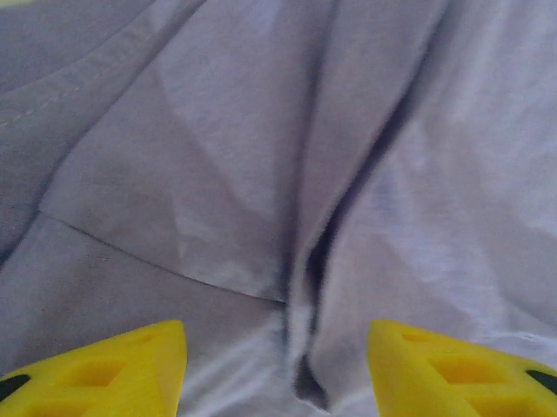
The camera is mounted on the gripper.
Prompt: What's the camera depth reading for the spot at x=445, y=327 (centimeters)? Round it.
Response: 17 cm.

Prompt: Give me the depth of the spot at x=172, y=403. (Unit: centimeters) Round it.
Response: 8 cm.

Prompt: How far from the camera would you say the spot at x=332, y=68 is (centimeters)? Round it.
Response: 13 cm.

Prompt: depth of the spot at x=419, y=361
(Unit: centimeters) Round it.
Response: 7 cm.

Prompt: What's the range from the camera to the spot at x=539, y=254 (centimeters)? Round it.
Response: 20 cm.

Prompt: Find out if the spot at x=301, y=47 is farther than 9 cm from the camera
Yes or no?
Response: Yes.

